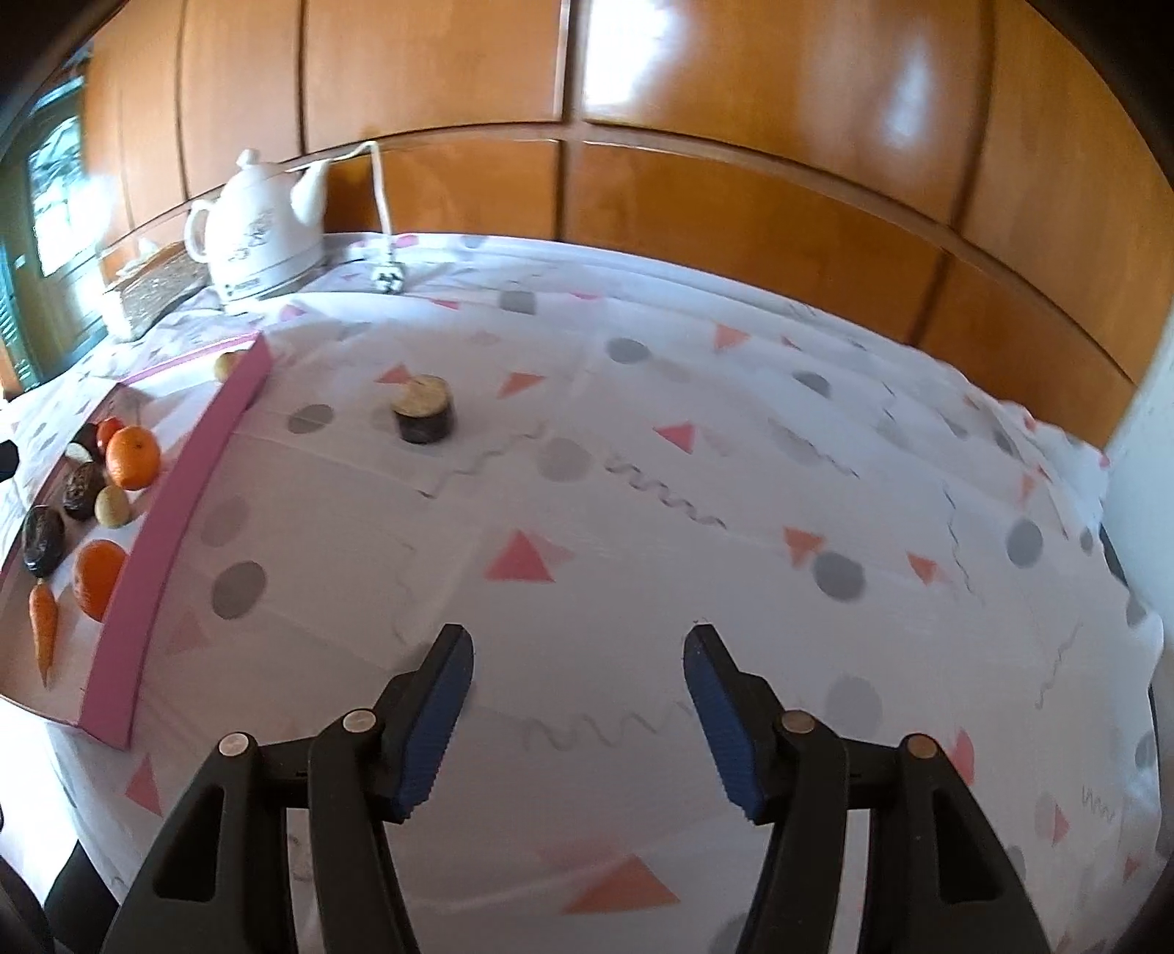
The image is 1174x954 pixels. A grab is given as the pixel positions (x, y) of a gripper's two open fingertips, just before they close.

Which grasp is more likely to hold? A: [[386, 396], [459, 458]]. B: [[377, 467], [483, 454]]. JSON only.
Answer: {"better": "A", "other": "misses"}

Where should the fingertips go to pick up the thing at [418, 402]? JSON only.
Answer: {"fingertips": [[376, 429], [470, 412]]}

